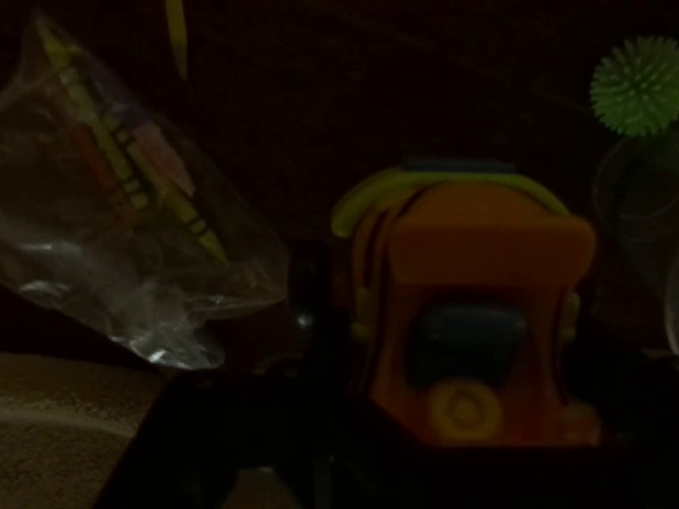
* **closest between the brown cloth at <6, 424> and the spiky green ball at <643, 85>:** The spiky green ball
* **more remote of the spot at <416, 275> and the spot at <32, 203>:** The spot at <32, 203>
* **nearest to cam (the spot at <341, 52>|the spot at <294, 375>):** The spot at <294, 375>
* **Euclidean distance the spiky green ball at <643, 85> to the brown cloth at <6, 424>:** 37.8 cm
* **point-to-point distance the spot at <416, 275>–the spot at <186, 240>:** 16.4 cm
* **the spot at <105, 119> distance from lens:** 23.8 cm
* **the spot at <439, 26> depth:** 22.6 cm
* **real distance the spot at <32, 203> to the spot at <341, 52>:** 14.9 cm
